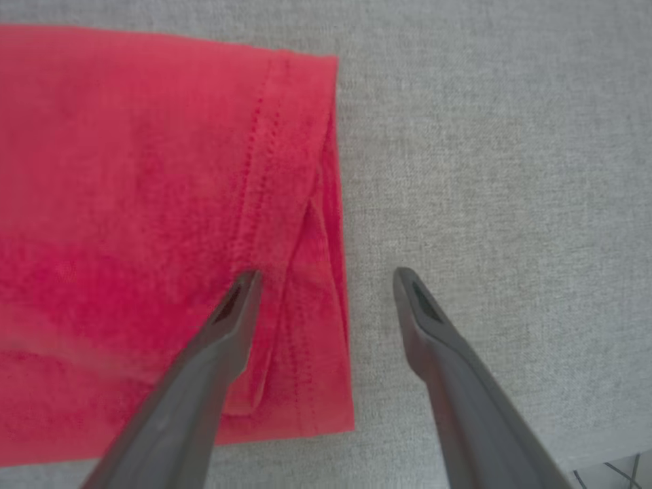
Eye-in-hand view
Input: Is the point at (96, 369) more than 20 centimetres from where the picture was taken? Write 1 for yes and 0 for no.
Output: 0
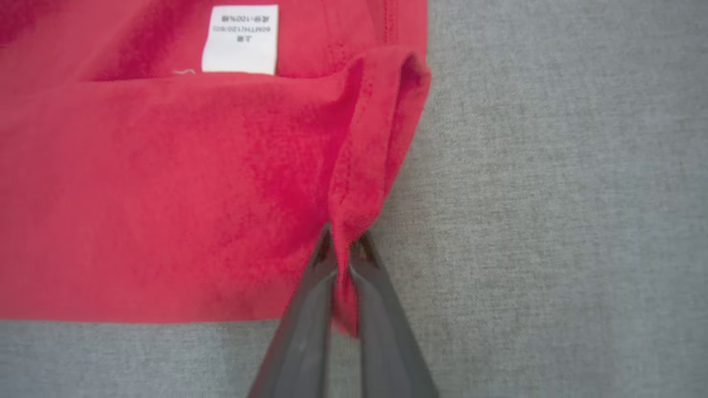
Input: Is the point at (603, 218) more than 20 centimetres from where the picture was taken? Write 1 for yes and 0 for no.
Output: 0
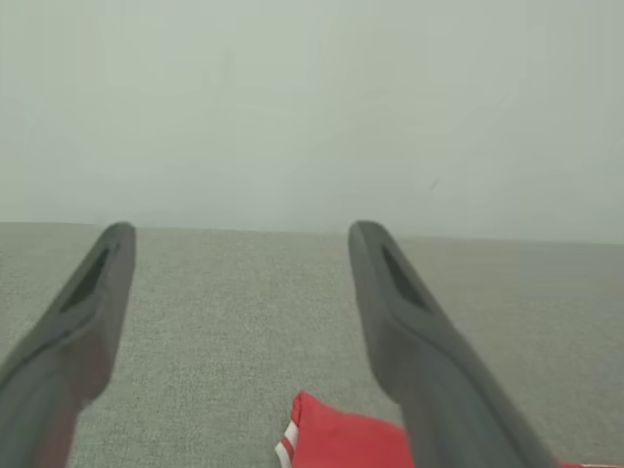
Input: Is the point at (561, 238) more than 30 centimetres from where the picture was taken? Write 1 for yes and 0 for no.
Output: 1
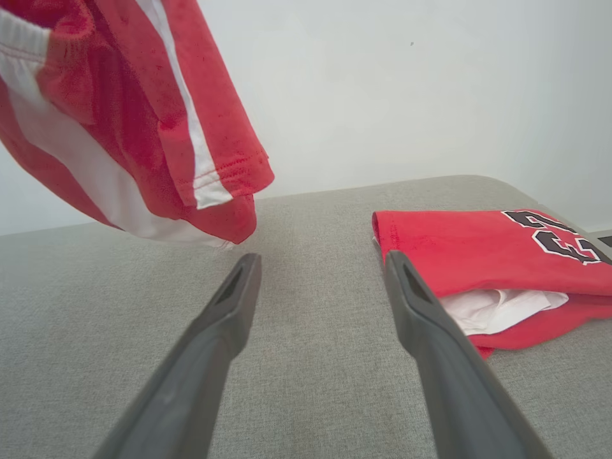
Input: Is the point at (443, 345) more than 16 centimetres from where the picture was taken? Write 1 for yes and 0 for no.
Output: 0
